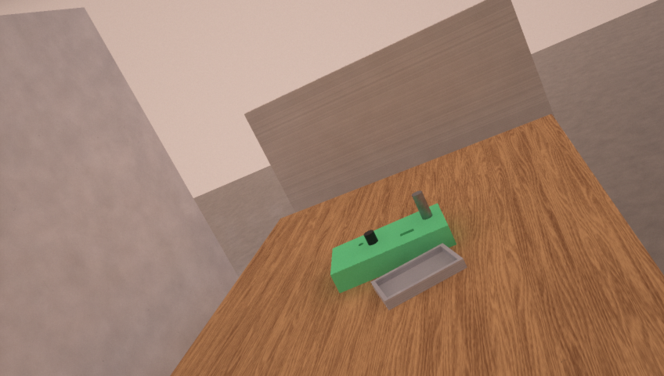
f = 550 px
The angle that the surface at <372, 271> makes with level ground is 90 degrees.
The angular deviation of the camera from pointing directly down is 76 degrees.
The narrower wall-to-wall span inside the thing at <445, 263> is 5.6 centimetres.
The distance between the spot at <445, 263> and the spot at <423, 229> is 7.4 centimetres.
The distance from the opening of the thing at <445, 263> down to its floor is 0.8 centimetres.
